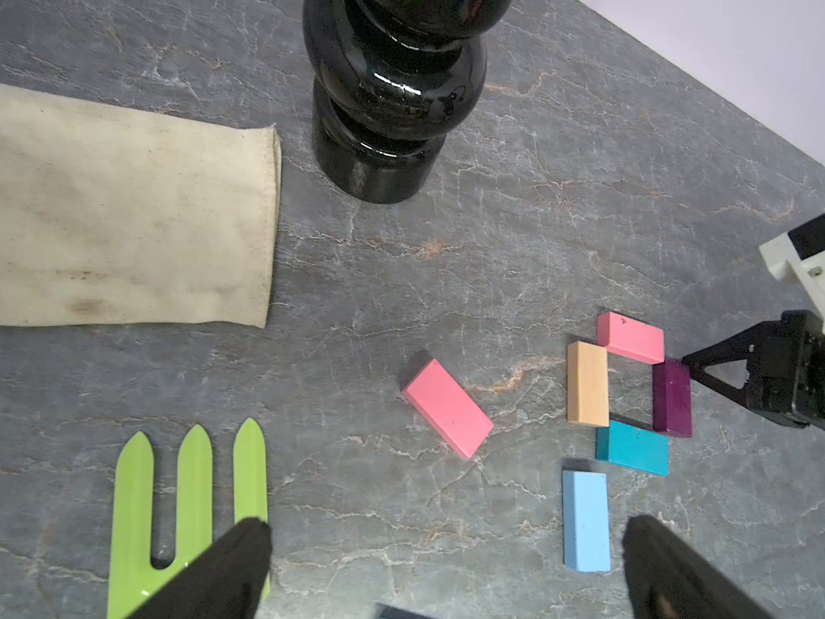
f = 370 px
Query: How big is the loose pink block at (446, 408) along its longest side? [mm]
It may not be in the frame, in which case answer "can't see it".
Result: 60 millimeters
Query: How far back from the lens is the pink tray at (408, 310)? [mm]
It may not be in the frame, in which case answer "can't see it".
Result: can't see it
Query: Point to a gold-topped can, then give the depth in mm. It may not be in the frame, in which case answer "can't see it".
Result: can't see it
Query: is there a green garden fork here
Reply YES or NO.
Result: YES
